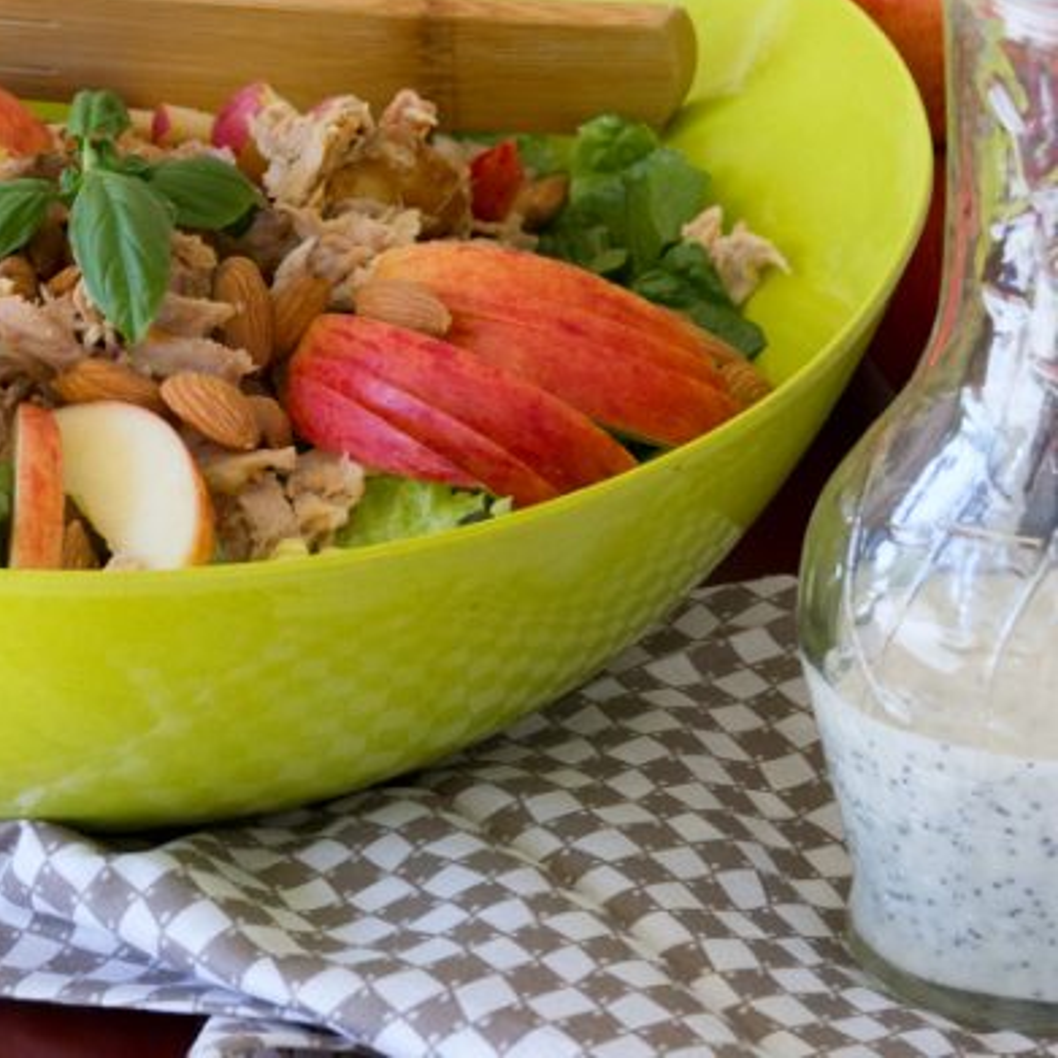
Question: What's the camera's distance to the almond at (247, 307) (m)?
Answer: 0.841 metres

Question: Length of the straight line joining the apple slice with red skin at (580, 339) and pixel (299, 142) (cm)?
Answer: 9.0 centimetres

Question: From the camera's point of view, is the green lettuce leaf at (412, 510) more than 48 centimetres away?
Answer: yes

